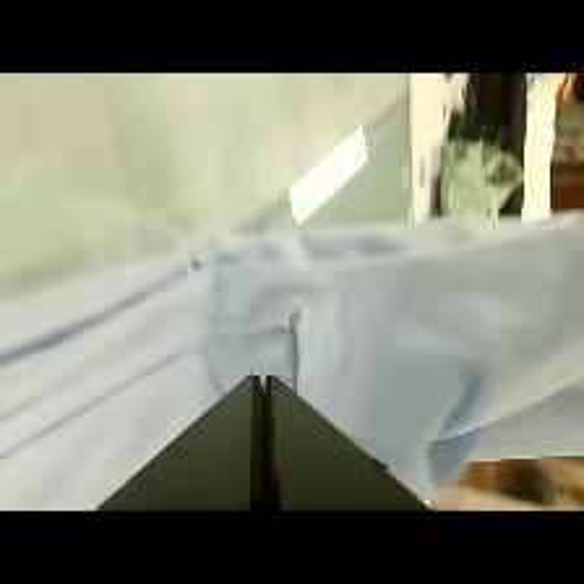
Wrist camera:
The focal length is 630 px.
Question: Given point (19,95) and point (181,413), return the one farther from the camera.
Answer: point (181,413)

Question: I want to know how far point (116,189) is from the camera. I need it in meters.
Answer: 0.291

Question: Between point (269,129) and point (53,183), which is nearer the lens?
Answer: point (53,183)

